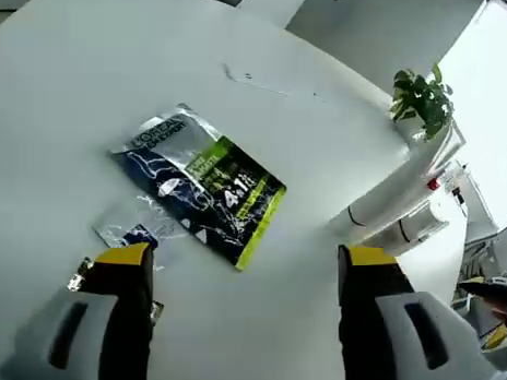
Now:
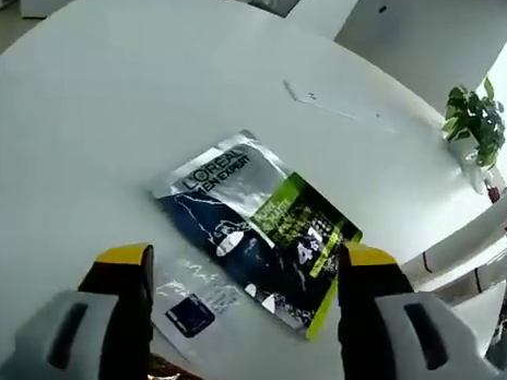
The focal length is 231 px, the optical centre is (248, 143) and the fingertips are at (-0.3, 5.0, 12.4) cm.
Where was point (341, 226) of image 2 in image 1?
[266, 180]
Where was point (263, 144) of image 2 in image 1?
[198, 114]
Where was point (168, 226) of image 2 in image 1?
[122, 176]
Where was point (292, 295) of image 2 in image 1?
[222, 230]
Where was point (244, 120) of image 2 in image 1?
[184, 96]
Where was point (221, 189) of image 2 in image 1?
[162, 147]
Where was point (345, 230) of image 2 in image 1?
[270, 184]
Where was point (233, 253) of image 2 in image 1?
[171, 195]
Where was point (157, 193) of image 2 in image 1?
[113, 150]
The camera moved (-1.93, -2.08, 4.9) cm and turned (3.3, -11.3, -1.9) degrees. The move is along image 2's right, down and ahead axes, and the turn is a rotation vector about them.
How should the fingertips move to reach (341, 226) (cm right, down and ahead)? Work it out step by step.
In image 1: (266, 180)
Lens distortion: too large to triangulate
Depth by eye ≈ 19.1 cm
Right of the camera ≈ 8.6 cm
Down from the camera ≈ 7.7 cm
From the fingertips = (right, down, depth) - fingertips = (8.6, 7.7, 19.1) - (-0.3, 5.0, 12.4) = (8.9, 2.7, 6.7) cm
Between the fingers? no
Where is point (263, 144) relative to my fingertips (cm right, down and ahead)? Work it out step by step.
In image 1: (198, 114)
Lens distortion: small
With the camera's turn undone = (198, 114) rotated by (-3.3, 11.3, 1.9) degrees = (245, 127)
Disparity in x = 245 - 263 = -18 px
Pixels from centre = 245 - 248 = -3 px
Depth = (focal length · move right - pixels from centre · move ahead) / disparity = (231 · (-1.93) - (-3) · 4.9) / (-18) = (-445.83 - (-14.7)) / (-18) = -431.13 / (-18) = 24.0 cm
Right of the camera = (x - centre x) · depth / focal length = (263 - 248) · 24.0 / 231 = 1.6 cm
Down from the camera = (y - centre y) · depth / focal length = (144 - 143) · 24.0 / 231 = 0.1 cm
From the fingertips = (right, down, depth) - fingertips = (1.6, 0.1, 24.0) - (-0.3, 5.0, 12.4) = (1.9, -4.9, 11.6) cm
Between the fingers? no
